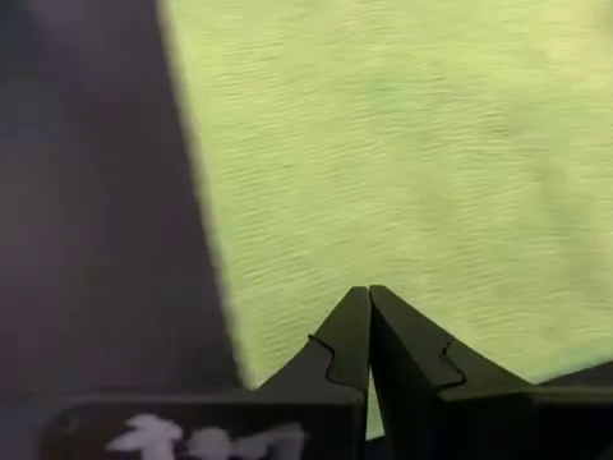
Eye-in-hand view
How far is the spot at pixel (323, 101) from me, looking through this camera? That's 0.16 metres.
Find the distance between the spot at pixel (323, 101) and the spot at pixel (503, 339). It's about 0.10 metres.
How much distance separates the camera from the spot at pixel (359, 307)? 0.09 metres.
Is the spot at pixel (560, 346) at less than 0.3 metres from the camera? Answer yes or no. yes
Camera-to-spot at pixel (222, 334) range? Maybe 0.13 metres.
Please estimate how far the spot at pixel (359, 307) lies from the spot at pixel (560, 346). About 0.08 metres, straight-line.
